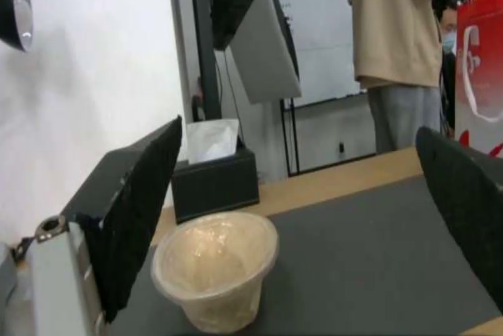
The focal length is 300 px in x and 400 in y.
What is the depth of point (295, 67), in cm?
203.4
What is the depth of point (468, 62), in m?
0.58
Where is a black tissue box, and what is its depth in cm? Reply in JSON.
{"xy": [222, 184], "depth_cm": 70.9}
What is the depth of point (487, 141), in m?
0.58
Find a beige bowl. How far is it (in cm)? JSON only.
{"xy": [211, 264], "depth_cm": 42.5}
